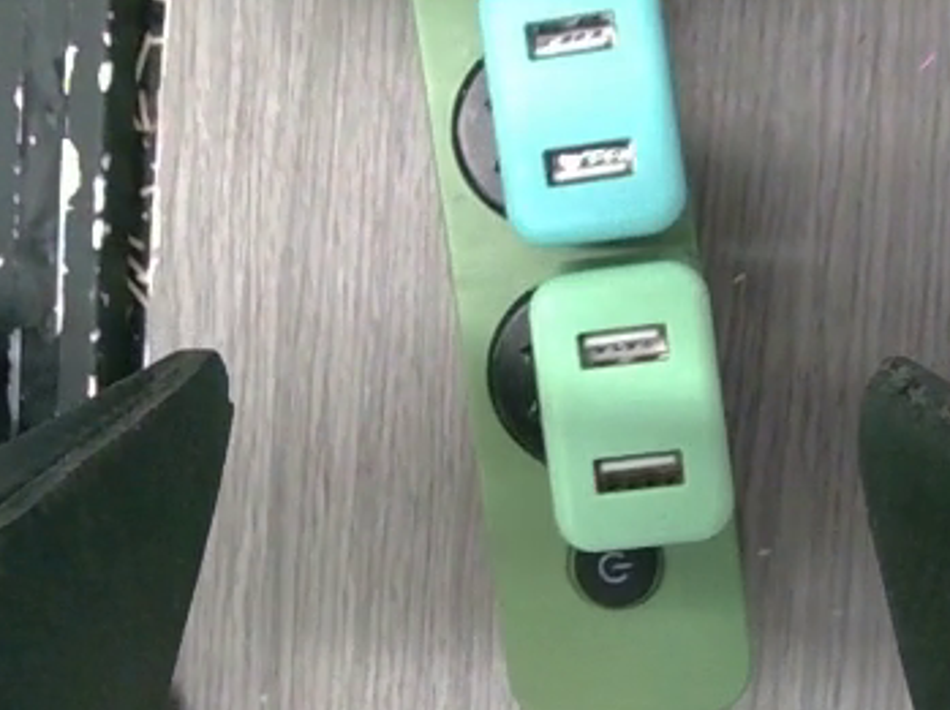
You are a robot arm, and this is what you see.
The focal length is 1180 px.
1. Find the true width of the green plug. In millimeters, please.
Approximately 25 mm.
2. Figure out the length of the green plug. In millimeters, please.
Approximately 40 mm.
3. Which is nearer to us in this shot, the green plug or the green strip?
The green plug.
